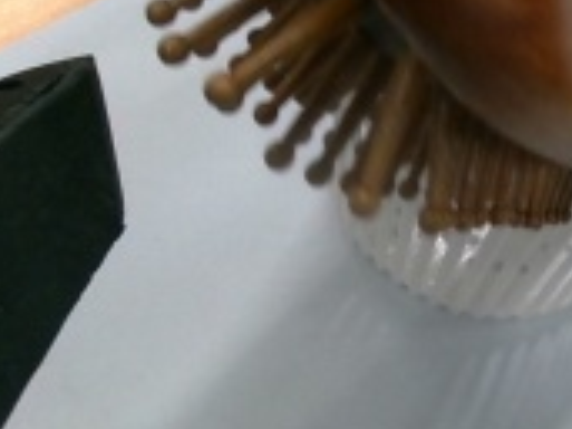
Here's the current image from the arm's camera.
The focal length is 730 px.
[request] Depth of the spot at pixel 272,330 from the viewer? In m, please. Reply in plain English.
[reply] The estimated depth of the spot at pixel 272,330 from the camera is 0.225 meters.
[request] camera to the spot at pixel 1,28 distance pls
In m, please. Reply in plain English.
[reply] From the look of it, the spot at pixel 1,28 is 0.302 meters from the camera.
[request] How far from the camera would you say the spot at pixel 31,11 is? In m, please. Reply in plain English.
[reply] Looking through the camera, the spot at pixel 31,11 is about 0.306 meters away.
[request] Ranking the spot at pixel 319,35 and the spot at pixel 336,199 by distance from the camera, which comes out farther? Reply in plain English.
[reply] Of the spot at pixel 319,35 and the spot at pixel 336,199, the one with the larger depth is the spot at pixel 336,199.
